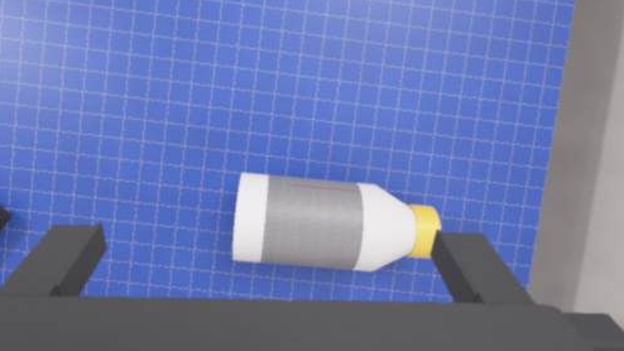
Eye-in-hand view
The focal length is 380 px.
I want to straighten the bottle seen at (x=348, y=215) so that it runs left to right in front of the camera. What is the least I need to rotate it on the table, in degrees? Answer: about 6°
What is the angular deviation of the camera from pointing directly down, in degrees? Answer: about 10°
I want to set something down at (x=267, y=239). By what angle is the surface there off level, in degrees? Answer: about 12°
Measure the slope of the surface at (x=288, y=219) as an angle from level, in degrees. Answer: about 15°
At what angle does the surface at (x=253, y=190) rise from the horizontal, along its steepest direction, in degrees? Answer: about 49°
